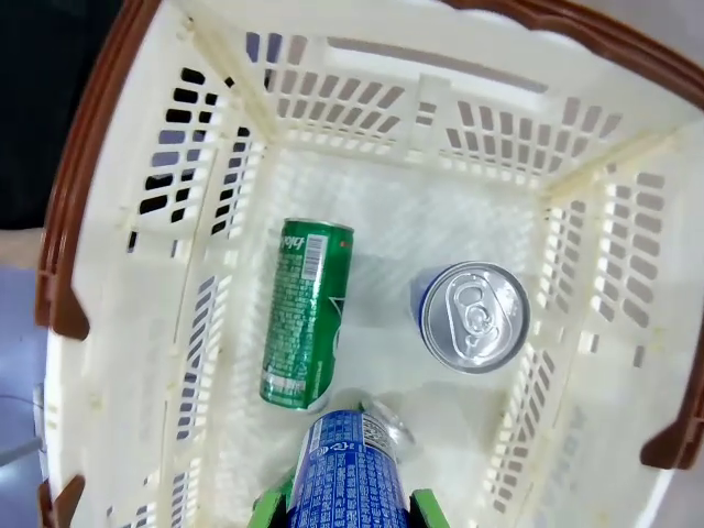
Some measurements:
**Question:** What's the depth to point (495, 205)?
(a) 592 mm (b) 976 mm (c) 359 mm (d) 217 mm
**Answer:** d

